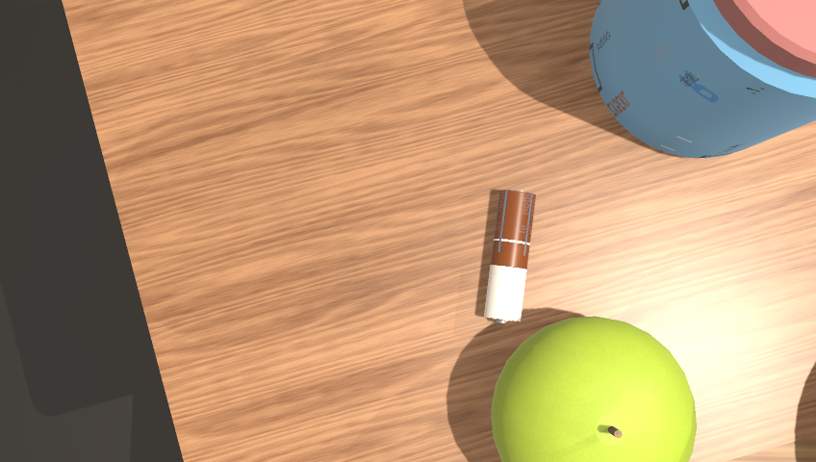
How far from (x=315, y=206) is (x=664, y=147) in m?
0.14

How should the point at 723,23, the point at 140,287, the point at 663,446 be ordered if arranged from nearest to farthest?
the point at 723,23, the point at 663,446, the point at 140,287

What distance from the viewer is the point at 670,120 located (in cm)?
36.1

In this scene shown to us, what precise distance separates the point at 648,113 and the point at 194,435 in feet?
0.69

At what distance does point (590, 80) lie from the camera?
0.41 metres

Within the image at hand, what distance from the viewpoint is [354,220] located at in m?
0.41

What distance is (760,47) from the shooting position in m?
0.27

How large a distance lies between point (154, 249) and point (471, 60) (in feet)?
0.48

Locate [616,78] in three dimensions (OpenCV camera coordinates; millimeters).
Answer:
(76, -56, 377)

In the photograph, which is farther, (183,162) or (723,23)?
(183,162)

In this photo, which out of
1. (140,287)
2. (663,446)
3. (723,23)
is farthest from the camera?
(140,287)

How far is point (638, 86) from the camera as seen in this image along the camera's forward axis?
35.8 centimetres

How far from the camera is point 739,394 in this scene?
1.335 ft

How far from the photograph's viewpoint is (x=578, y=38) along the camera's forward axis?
414mm

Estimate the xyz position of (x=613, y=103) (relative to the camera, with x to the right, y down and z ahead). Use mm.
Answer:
(79, -49, 396)

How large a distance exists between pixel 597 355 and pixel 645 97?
0.299ft

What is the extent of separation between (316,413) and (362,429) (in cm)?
1.9

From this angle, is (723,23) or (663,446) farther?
(663,446)

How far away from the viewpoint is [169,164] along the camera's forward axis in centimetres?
40.9

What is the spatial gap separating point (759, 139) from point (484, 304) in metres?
0.12

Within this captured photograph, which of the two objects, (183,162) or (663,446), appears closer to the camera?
(663,446)

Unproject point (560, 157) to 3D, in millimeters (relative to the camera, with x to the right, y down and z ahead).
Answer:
(61, -29, 411)

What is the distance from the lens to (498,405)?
364 mm
